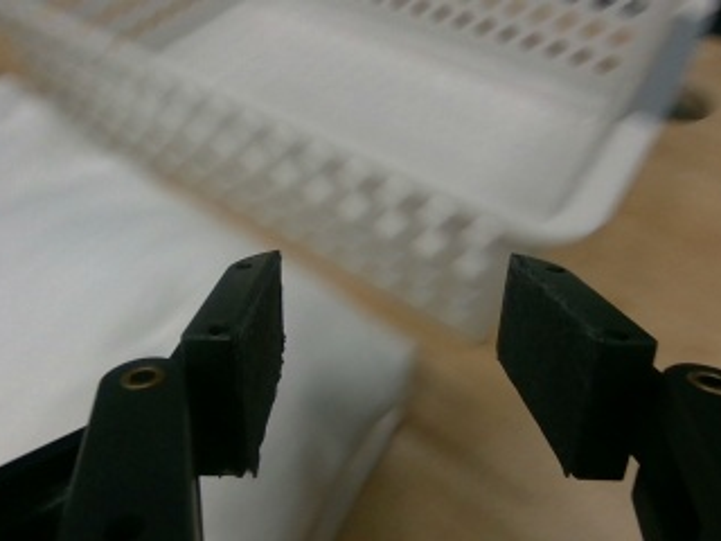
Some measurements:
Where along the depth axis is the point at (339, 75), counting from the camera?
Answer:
Approximately 30.8 cm.
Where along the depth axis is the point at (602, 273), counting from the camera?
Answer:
Approximately 22.4 cm.
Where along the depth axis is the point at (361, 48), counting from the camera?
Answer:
Approximately 32.6 cm.
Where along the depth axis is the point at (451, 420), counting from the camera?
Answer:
Approximately 18.3 cm.
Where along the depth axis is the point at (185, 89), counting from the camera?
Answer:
Approximately 18.5 cm.
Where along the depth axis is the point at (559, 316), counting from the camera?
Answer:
Approximately 8.1 cm.
